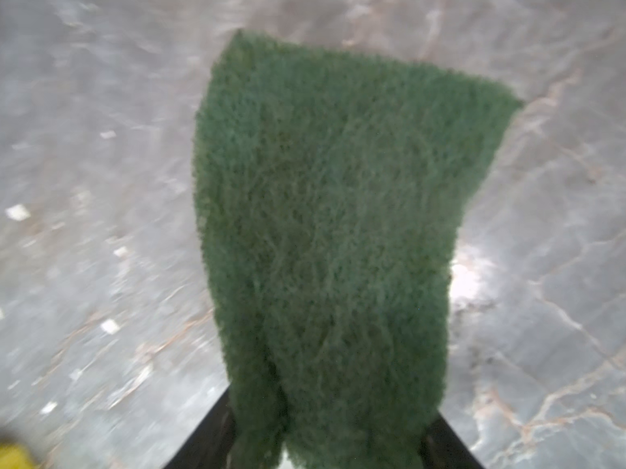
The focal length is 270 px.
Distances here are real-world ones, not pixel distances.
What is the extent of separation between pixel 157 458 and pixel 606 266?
0.195 meters

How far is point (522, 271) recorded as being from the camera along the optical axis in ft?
0.285

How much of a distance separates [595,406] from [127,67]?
0.197 m

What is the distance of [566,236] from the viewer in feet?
0.270

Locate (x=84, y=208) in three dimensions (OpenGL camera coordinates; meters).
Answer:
(-0.090, 0.010, -0.111)

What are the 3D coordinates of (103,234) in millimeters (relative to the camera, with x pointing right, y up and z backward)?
(-83, 0, -112)

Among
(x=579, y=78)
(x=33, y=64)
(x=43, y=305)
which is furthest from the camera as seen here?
(x=43, y=305)

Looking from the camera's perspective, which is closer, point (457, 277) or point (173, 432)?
point (457, 277)

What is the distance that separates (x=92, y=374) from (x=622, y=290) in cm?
20.8

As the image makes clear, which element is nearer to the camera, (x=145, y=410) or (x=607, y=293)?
(x=607, y=293)

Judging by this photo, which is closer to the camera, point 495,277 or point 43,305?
point 495,277

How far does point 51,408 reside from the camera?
0.138 meters

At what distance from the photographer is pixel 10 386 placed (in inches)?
5.50

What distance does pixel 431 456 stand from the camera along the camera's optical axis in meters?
0.072

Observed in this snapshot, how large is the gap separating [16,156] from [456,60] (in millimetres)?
163

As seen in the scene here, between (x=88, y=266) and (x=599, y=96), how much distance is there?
0.610 feet

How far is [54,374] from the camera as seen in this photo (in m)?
0.133

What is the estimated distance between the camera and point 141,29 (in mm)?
93

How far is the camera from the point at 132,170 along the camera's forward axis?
0.104 metres

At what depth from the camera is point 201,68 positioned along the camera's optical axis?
92 mm

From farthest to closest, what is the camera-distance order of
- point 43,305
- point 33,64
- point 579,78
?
point 43,305 → point 33,64 → point 579,78

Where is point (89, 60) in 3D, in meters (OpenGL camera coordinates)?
(-0.078, 0.057, -0.099)

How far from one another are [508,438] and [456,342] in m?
0.042
